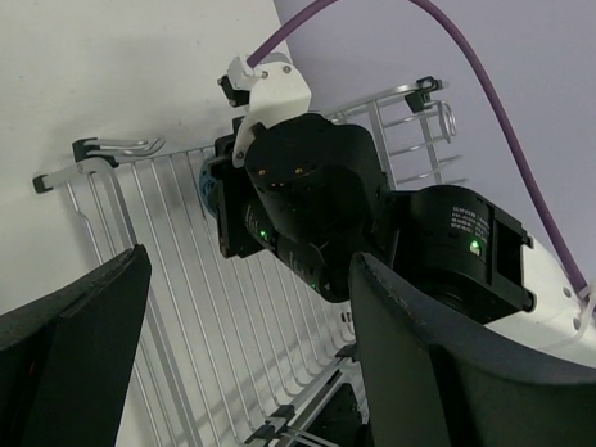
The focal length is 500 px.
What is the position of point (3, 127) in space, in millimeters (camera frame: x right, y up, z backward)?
(-245, 79, -398)

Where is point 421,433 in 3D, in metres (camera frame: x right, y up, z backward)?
(0.020, -0.034, -0.085)

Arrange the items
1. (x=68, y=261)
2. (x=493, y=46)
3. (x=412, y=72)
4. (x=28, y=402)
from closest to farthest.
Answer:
1. (x=28, y=402)
2. (x=68, y=261)
3. (x=493, y=46)
4. (x=412, y=72)

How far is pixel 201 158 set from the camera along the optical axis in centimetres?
58.7

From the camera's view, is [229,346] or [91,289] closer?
[91,289]

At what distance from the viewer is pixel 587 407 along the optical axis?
1.86 inches

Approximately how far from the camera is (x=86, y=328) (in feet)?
0.32

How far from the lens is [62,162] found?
43.9 centimetres

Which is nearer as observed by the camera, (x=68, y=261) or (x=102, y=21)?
(x=68, y=261)

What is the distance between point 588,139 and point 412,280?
1.690 ft

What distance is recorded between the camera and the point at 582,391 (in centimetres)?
4.5

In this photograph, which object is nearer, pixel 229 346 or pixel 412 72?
pixel 229 346

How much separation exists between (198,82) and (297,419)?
44.2 centimetres

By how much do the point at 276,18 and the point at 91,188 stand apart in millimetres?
455

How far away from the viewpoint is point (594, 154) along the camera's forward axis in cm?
67.5

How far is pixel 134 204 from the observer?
497mm

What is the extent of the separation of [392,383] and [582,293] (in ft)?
0.91

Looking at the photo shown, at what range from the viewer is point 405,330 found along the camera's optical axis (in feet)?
0.31

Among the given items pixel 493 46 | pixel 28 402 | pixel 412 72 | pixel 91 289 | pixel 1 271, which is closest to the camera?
pixel 28 402

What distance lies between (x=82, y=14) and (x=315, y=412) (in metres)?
0.55

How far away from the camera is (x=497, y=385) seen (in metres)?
0.06

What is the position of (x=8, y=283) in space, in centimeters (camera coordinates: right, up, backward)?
(-22.9, -4.7, -38.5)

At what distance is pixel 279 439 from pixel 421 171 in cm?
44.3
